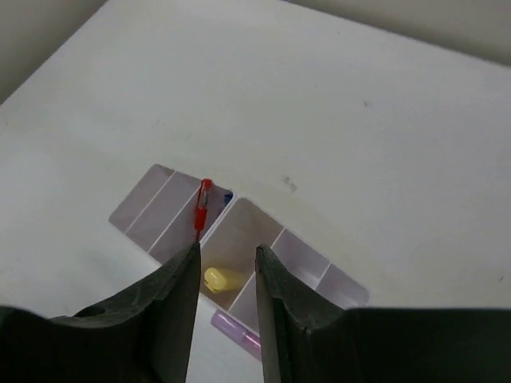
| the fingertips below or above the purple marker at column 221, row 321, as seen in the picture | above |
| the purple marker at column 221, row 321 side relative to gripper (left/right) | left |
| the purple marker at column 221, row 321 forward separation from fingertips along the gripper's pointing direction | 6.9 centimeters |
